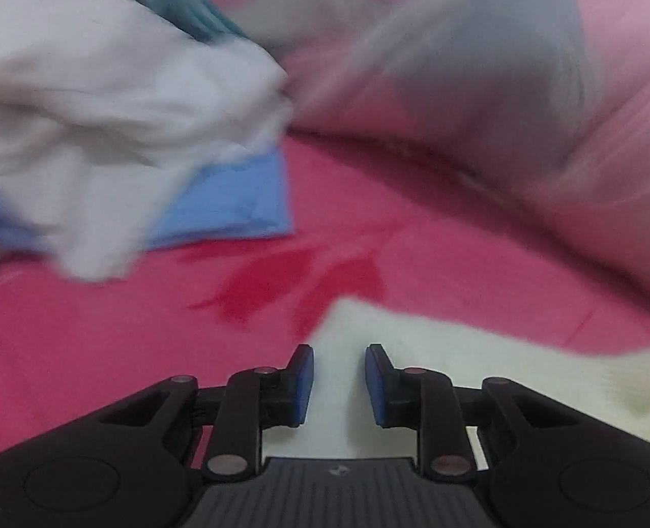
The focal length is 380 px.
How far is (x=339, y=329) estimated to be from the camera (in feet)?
0.499

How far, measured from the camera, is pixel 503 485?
4.8cm

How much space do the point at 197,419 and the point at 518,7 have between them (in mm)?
246

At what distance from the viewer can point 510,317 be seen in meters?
0.200

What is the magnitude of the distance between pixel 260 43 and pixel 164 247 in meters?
0.217

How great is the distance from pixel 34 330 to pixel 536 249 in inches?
12.83

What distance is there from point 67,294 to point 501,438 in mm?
227

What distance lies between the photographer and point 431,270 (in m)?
0.223

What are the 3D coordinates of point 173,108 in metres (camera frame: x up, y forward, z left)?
(0.118, 0.257, 0.116)

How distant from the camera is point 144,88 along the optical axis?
247 mm

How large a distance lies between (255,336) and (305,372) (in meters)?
0.080

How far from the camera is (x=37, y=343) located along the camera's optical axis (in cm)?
16.4

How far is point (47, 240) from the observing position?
199mm

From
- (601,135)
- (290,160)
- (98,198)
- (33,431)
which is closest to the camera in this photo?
(33,431)

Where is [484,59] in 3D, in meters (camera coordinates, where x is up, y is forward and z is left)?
(0.123, 0.189, -0.094)

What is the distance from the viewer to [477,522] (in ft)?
0.136

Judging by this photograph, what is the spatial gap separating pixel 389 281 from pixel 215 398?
0.148 metres

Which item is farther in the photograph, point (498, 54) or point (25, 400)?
point (498, 54)

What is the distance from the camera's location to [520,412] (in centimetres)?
6.9

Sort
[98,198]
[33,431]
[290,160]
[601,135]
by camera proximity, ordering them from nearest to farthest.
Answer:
1. [33,431]
2. [601,135]
3. [98,198]
4. [290,160]

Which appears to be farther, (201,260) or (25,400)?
(201,260)

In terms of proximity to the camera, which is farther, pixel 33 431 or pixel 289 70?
pixel 289 70

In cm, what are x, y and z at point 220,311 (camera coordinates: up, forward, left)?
(-2.5, 19.4, 5.5)
